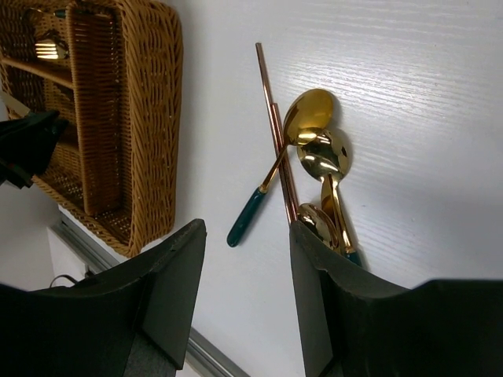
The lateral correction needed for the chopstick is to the right.
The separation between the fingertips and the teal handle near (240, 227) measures 16.1 centimetres.
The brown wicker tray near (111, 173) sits 34.2 centimetres from the gripper's fingertips.
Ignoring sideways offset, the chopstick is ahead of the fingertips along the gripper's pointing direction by 13.7 centimetres.
